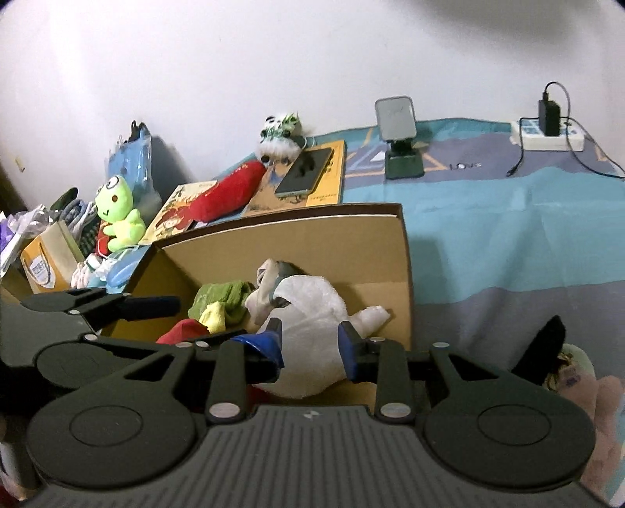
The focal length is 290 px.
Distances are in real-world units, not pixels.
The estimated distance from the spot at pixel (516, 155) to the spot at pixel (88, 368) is 63 centimeters.
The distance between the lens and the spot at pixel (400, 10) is 38 centimeters.
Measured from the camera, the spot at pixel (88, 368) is 9 centimeters away.
